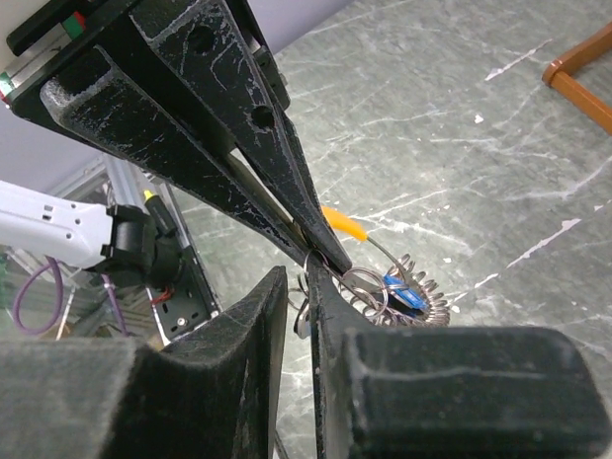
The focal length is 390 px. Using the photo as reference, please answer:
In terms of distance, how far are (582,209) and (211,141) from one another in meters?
0.469

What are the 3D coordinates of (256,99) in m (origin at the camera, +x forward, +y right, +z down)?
(0.121, -0.015, -0.041)

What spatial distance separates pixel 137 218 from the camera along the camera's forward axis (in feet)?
1.536

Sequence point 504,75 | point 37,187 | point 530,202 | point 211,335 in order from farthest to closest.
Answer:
point 37,187
point 504,75
point 530,202
point 211,335

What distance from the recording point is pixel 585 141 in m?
0.467

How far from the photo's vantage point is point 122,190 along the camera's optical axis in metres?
0.666

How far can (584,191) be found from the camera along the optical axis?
0.447 m

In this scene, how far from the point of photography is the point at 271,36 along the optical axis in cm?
69.0

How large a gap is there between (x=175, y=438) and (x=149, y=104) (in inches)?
3.55

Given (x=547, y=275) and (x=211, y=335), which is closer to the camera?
(x=211, y=335)

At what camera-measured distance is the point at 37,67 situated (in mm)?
100

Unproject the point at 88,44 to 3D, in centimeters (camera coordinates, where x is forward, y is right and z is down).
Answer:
(9.7, -5.5, -4.6)

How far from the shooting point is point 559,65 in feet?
1.544

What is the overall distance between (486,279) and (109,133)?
0.439m

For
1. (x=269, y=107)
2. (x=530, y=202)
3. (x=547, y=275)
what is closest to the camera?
(x=269, y=107)

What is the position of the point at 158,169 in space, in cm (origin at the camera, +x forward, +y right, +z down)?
(12.3, -4.7, -1.9)

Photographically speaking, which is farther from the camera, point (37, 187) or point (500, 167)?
point (37, 187)

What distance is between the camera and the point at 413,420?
0.107ft

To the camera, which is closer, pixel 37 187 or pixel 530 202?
pixel 530 202

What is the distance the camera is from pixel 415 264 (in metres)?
0.478

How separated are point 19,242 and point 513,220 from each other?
538mm

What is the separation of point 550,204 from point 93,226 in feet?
1.709

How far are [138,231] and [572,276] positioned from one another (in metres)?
0.498
